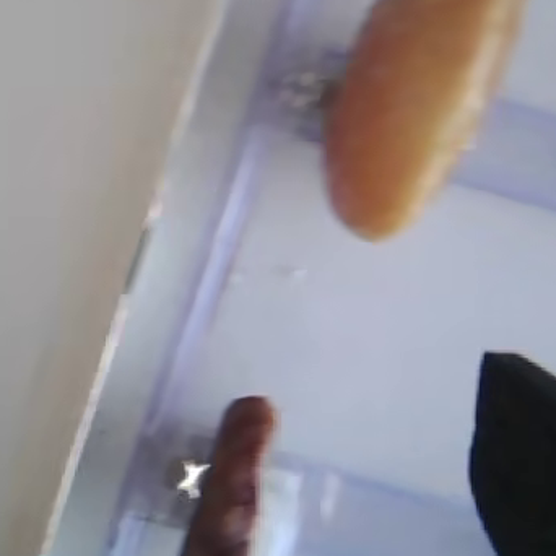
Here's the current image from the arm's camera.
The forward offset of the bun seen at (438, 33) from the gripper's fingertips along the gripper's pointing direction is 10.3 cm.
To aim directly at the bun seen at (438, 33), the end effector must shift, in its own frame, up.
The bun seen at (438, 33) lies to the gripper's right.
